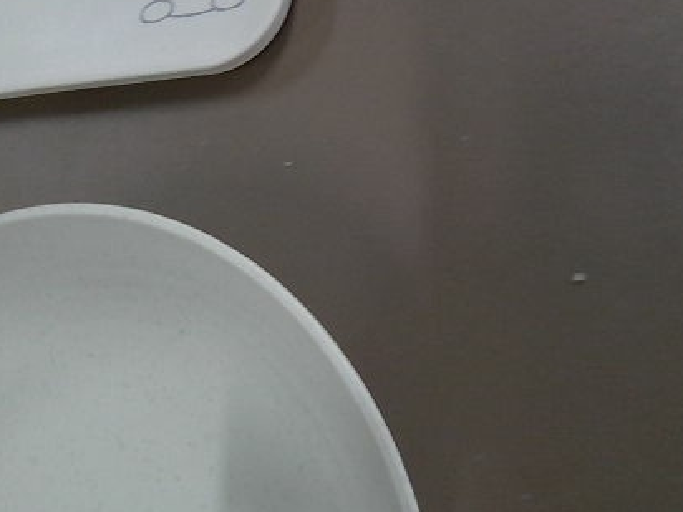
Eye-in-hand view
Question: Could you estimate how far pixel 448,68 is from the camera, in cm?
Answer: 28.8

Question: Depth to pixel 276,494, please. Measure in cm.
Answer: 19.2

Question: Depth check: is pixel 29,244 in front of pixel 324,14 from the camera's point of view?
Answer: yes

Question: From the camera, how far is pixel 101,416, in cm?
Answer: 20.7

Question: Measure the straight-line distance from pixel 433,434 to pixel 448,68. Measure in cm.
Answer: 13.5

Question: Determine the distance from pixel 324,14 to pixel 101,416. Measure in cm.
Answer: 19.3

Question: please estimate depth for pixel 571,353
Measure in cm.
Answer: 24.2

